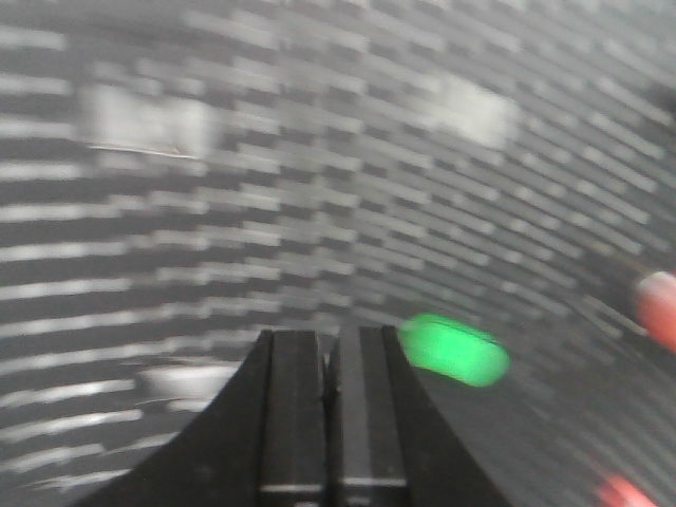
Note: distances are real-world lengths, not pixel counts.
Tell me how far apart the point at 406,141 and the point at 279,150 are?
0.184 feet

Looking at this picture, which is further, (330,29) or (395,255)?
(395,255)

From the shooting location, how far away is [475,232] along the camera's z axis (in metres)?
0.251

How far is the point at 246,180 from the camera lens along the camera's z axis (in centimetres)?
21.7

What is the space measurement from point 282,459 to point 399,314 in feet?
0.607

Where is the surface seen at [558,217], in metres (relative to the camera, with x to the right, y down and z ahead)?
(0.115, -0.008, 0.260)

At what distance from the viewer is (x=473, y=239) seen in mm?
252

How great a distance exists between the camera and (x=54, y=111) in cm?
19.0

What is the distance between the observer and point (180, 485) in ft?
0.215

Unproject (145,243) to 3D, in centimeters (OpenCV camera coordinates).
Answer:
(-7.4, 0.4, 21.4)

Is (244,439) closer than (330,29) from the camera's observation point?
Yes

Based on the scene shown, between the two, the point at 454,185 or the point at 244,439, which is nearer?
the point at 244,439

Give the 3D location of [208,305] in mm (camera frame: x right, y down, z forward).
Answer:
(-52, 32, 228)

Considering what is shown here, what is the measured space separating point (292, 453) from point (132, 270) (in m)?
0.161

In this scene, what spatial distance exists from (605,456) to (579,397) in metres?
0.057

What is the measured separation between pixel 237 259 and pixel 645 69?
20.9 cm

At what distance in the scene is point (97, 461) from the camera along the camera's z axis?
23.7 centimetres

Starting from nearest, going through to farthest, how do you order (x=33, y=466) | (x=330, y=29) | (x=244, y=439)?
(x=244, y=439), (x=330, y=29), (x=33, y=466)

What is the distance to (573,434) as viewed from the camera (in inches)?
12.36

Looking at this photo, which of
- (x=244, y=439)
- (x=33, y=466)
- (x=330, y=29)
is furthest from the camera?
(x=33, y=466)

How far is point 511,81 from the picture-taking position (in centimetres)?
23.1

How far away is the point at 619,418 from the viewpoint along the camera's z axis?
12.63 inches

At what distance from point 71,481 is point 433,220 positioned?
203 mm
